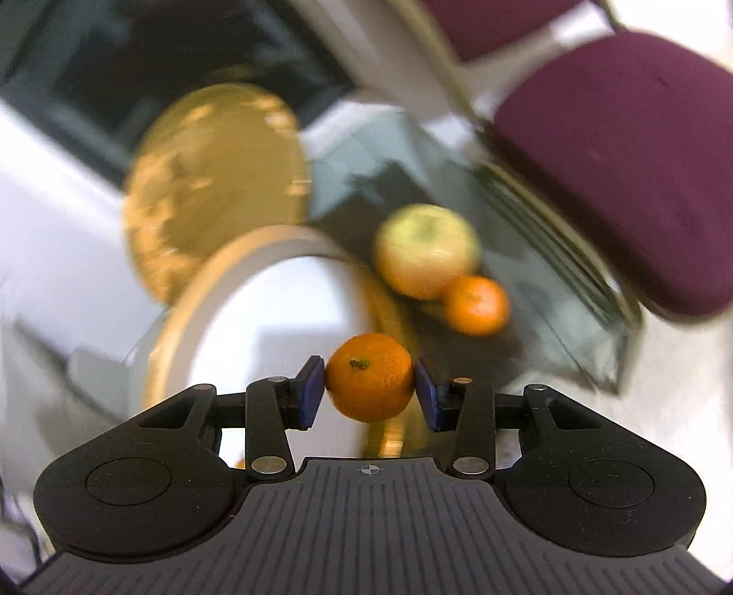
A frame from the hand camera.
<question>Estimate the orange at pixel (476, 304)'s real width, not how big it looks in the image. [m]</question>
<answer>0.053</answer>
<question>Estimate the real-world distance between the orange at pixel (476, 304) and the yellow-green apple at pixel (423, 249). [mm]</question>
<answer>58</answer>
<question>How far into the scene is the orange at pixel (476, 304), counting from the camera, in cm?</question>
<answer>24.7</answer>
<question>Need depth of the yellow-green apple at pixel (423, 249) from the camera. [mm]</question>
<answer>260</answer>
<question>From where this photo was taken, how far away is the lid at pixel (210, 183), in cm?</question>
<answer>42.0</answer>
